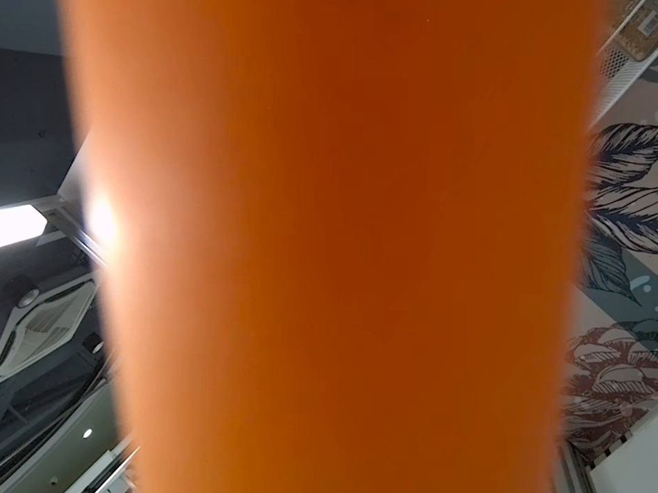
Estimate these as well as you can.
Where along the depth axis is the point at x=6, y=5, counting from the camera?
214.9 cm.
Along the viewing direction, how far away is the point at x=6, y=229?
73.4 cm.
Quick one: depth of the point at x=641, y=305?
67.7 cm.
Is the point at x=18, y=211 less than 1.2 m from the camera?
Yes.
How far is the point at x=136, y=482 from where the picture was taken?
8.2 cm.
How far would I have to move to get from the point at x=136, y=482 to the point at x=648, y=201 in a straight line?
74.2 cm.
